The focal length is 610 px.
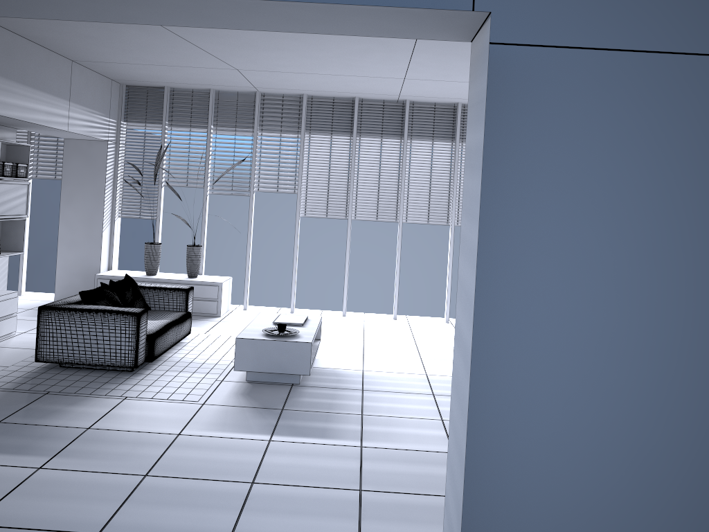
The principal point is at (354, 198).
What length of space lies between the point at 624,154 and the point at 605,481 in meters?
1.21

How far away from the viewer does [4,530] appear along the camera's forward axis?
2.81 meters

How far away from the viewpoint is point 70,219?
8282mm

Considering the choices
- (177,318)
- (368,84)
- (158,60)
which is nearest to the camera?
(177,318)

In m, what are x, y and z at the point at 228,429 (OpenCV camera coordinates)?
(-0.86, 1.58, 4.17)

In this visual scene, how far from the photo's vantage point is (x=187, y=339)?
6598 millimetres

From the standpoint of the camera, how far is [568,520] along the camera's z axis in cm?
226

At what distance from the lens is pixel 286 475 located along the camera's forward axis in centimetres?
352

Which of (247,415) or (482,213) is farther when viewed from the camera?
(247,415)

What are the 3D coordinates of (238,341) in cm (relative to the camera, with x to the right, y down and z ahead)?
(-98, 121, 518)

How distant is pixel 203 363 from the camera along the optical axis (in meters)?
5.73

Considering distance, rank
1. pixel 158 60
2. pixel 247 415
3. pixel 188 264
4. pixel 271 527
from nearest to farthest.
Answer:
pixel 271 527, pixel 247 415, pixel 158 60, pixel 188 264

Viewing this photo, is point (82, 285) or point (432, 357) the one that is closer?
point (432, 357)

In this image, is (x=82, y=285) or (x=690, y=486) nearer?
(x=690, y=486)

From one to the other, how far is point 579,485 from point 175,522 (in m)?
1.91

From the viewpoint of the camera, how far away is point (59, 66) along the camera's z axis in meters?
6.89

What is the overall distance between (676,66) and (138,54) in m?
5.72

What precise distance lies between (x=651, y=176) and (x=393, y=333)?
5.60 metres

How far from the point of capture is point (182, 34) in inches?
224

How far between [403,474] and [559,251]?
6.71 ft

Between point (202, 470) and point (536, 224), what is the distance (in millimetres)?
2484

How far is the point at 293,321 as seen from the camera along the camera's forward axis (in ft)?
19.3

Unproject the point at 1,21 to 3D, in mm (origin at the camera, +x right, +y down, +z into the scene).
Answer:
(-3222, -1615, 5573)
